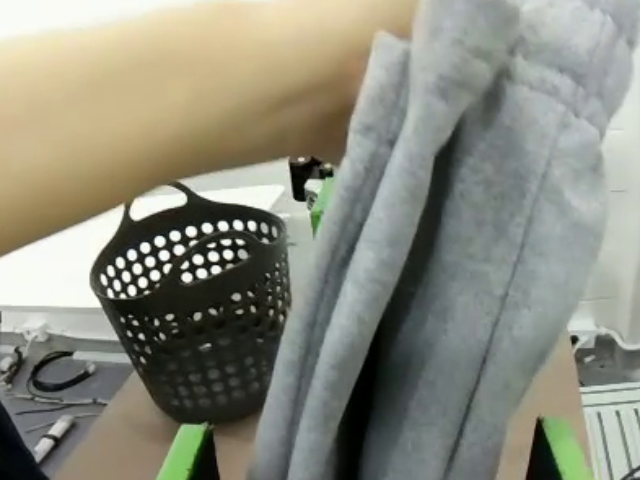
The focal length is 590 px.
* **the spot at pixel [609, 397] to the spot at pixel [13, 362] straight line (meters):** 2.4
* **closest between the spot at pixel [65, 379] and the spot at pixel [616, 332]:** spot at pixel [616, 332]
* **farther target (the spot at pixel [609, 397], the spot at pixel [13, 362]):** spot at pixel [13, 362]
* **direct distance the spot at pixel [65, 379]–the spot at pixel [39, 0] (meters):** 1.5
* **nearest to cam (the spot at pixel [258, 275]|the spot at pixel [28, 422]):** spot at pixel [258, 275]
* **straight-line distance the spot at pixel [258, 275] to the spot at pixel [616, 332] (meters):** 1.6
